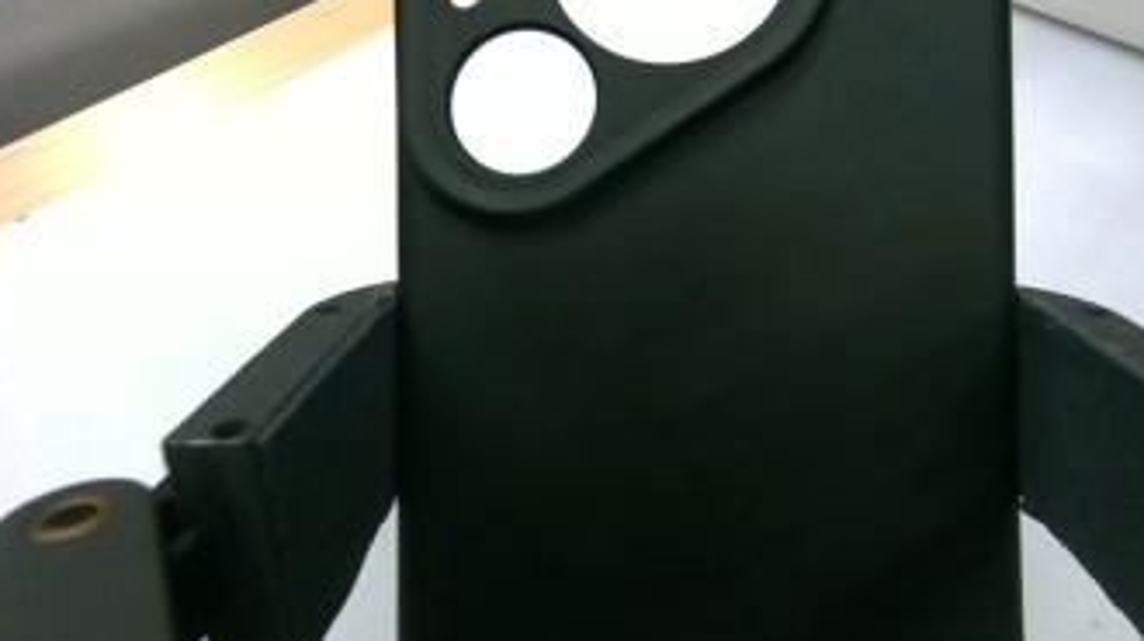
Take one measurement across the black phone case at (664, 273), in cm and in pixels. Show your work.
True size: about 7.1 cm
Endpoints: (405, 275), (1011, 271)
Size in the image = sqrt((1011 - 405)^2 + (275 - 271)^2) = 606 px
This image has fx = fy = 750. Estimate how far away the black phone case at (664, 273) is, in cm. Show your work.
Distance from the camera = focal length * true size / size in the image = 750 * 7.1 / 606 = 8.8 cm
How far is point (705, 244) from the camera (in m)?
0.08
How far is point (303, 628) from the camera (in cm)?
7.0
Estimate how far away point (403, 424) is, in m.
0.09
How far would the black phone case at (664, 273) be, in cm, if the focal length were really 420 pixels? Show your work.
Distance from the camera = focal length * true size / size in the image = 420 * 7.1 / 606 = 4.9 cm
